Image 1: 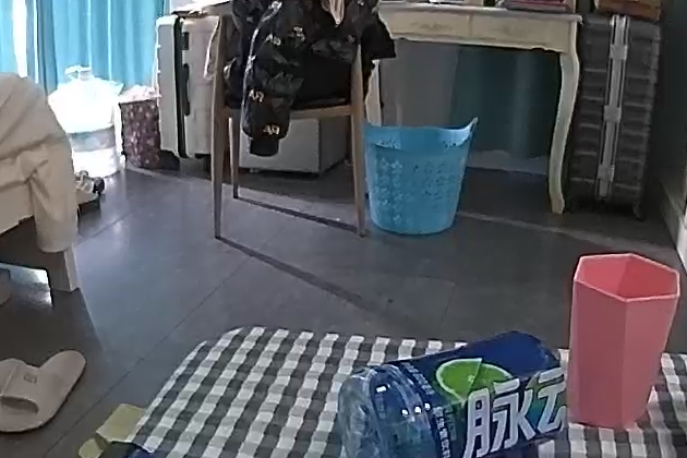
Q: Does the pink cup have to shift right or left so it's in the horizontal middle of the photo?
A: left
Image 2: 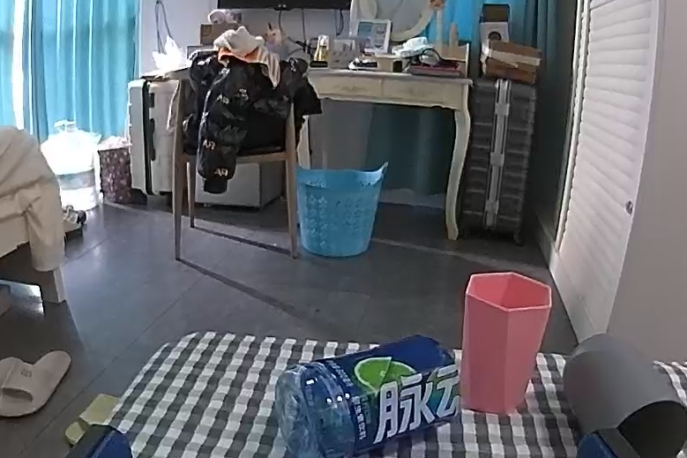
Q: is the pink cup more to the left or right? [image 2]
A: right
